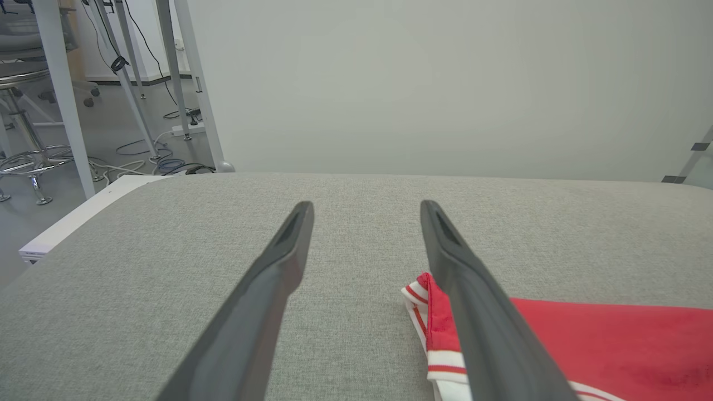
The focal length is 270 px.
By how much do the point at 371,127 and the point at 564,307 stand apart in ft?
1.667

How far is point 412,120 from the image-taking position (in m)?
0.625

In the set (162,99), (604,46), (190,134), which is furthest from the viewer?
(162,99)

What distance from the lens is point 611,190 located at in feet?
1.404

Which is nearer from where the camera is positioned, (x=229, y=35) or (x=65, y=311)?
(x=65, y=311)

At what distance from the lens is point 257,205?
353 mm

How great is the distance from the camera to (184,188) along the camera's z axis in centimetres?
40.4

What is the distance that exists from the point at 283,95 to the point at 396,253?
485 millimetres

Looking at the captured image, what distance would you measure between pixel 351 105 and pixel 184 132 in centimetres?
127.8

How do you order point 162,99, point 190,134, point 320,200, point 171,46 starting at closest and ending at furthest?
point 320,200, point 171,46, point 190,134, point 162,99

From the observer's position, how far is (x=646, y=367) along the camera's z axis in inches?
7.16

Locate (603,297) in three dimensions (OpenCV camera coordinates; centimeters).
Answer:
(22.7, 9.7, 23.7)

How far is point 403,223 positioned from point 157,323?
0.254 metres

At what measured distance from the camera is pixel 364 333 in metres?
0.210

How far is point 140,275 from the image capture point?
255mm

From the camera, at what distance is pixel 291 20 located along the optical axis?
532 millimetres

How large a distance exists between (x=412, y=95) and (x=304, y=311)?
1.677 ft

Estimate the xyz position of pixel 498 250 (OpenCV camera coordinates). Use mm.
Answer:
(152, 63, 286)

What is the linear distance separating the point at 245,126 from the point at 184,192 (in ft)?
1.051

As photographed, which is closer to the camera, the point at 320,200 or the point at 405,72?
the point at 320,200

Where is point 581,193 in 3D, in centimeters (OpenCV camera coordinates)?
(34.9, 0.4, 41.0)

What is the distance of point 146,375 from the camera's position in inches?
7.17

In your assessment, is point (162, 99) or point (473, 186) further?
point (162, 99)
